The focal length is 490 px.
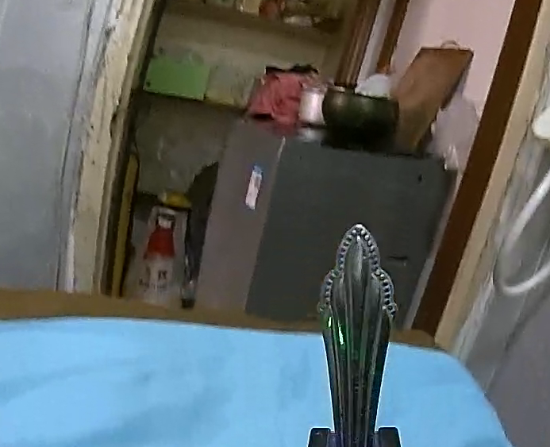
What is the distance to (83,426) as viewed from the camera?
0.772ft

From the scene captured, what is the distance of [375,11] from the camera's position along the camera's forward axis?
188.8cm

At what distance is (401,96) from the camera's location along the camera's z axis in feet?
4.841

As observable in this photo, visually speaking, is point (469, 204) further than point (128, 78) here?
Yes

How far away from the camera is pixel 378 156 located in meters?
1.180

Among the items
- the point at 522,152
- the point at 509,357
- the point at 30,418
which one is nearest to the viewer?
the point at 30,418

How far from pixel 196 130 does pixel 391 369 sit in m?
1.661

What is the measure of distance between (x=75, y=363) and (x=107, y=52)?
1.653 ft

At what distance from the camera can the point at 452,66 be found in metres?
1.335

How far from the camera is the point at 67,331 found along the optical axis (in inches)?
11.89

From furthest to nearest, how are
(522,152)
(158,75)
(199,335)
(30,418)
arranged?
(158,75) → (522,152) → (199,335) → (30,418)

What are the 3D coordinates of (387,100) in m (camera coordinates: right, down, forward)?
(0.296, -0.344, 1.286)

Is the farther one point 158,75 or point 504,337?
point 158,75

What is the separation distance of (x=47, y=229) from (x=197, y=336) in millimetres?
457

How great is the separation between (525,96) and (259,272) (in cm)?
71.6

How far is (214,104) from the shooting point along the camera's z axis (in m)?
1.898

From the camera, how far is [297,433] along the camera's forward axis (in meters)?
0.278

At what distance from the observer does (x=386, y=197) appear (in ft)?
3.973

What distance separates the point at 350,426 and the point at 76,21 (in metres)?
0.677

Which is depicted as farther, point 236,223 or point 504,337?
point 236,223

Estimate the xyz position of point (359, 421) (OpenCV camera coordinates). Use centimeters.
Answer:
(1.9, 4.5, 10.4)

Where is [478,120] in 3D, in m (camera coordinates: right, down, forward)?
(0.453, -0.252, 1.035)

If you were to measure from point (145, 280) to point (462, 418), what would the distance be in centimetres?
147.1
